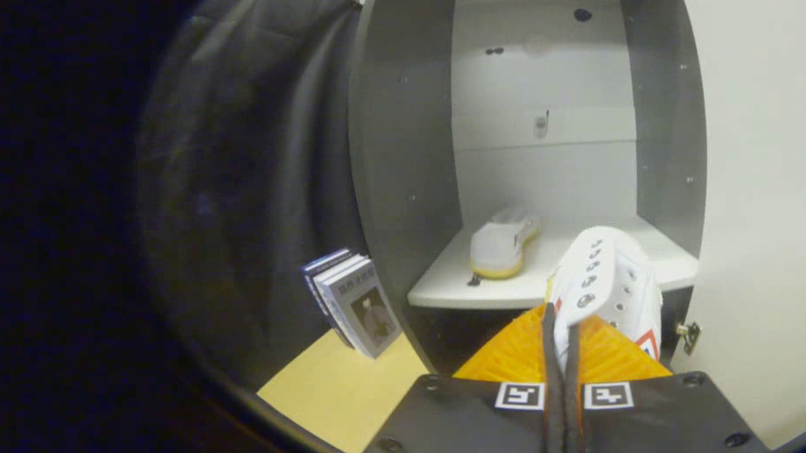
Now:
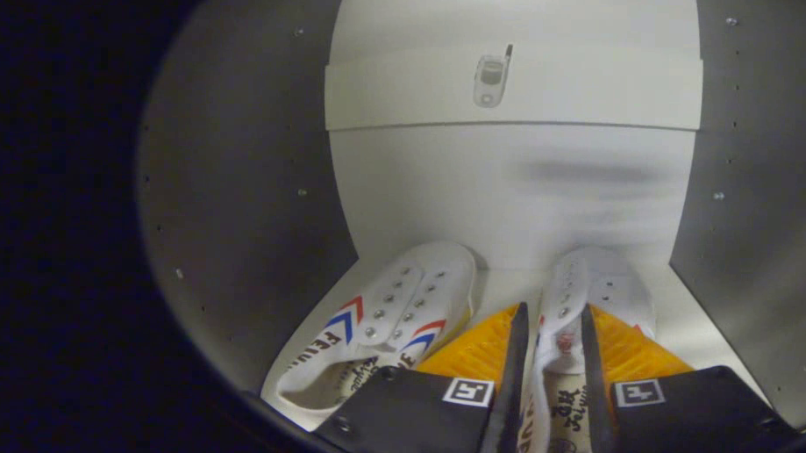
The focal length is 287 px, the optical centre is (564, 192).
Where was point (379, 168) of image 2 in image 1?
[484, 168]
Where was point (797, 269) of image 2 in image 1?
[674, 181]
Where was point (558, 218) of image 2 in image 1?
[576, 188]
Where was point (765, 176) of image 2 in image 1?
[659, 151]
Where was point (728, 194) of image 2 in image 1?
[651, 164]
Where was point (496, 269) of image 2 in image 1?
[546, 220]
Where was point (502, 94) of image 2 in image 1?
[546, 132]
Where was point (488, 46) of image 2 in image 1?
[538, 110]
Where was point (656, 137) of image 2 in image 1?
[617, 146]
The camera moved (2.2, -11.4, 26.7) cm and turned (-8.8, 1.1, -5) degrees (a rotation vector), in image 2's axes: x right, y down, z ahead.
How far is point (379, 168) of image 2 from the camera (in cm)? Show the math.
Same point in image 1: (484, 168)
Lens distortion: too large to triangulate
Depth by eye ~ 22.2 cm
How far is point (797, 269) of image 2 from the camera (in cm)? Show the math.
Same point in image 1: (674, 181)
Lens distortion: too large to triangulate
Depth by eye ~ 11.5 cm
